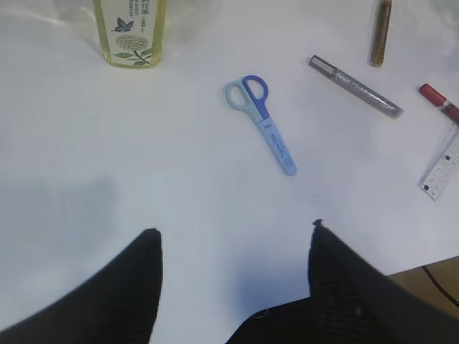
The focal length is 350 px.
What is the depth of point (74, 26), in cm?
36.9
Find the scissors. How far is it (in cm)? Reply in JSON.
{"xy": [254, 107], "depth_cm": 39.0}
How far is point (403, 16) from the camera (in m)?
0.487
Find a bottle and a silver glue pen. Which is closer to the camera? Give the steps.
Bottle: pixel (130, 24), depth ≈ 29.9 cm
Silver glue pen: pixel (335, 74), depth ≈ 42.4 cm
Comparison: 29.9 < 42.4
Answer: bottle
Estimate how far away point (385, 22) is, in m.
0.463
